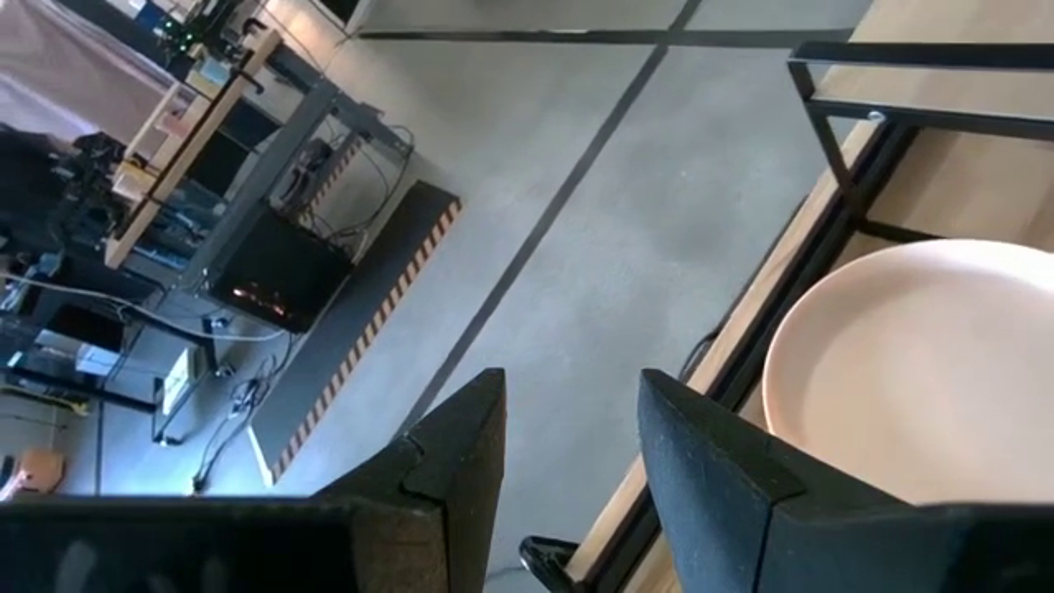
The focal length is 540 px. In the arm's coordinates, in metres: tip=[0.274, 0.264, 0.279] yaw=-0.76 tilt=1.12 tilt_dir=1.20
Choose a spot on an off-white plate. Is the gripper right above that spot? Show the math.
Off-white plate: at (909, 378)
Spot straight below the gripper: (870, 581)
Gap right in the image ≈ 0.059 m
Gap up in the image ≈ 0.105 m
Image right, in the arm's axes = (cos(yaw), sin(yaw)) = (cos(-0.76), sin(-0.76)) = (0.725, -0.689)
Image up, in the arm's axes = (-sin(yaw), cos(yaw)) = (0.689, 0.725)
Move = gap right * image right + gap up * image up = 0.059 * (0.725, -0.689) + 0.105 * (0.689, 0.725) = (0.115, 0.035) m
New position = tip + move = (0.274, 0.264) + (0.115, 0.035) = (0.389, 0.299) m
Length of the move = sqrt(0.115^2 + 0.035^2) = 0.120 m
Lined up (within 0.02 m)? 0.120 >= 0.02, so no
